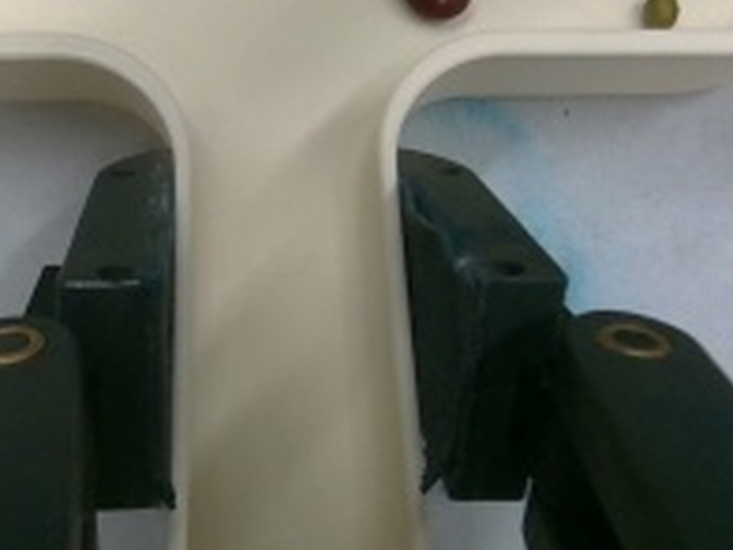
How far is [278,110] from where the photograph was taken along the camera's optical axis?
0.342 ft

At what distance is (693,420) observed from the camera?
67 millimetres

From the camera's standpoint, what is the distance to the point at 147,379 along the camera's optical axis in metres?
0.07

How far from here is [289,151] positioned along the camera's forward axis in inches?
4.06

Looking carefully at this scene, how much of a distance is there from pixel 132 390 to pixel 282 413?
2.6 centimetres

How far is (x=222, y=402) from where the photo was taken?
0.311 feet

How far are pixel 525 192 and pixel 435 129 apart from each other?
0.02 metres

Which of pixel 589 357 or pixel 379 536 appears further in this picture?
pixel 379 536

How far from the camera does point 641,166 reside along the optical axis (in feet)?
0.40

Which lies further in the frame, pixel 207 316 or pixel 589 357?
pixel 207 316

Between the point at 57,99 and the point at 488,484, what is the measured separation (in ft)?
0.23

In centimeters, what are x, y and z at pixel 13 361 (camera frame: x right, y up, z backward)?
(-3.0, -0.7, -6.5)

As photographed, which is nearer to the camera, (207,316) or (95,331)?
(95,331)

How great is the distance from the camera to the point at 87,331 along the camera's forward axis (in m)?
0.07

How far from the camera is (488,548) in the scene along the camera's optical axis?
96 mm

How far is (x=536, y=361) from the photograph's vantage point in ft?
0.26

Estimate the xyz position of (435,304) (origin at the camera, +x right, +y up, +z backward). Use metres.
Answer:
(0.007, -0.003, -0.085)

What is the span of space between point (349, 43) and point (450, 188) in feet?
0.09

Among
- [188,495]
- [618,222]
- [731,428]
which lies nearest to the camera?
[731,428]

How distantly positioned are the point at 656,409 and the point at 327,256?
0.147 feet

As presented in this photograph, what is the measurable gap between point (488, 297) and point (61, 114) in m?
0.06

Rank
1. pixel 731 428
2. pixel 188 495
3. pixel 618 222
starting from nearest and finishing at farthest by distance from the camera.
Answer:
pixel 731 428, pixel 188 495, pixel 618 222

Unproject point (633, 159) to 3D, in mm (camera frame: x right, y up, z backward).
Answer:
(37, 16, -121)
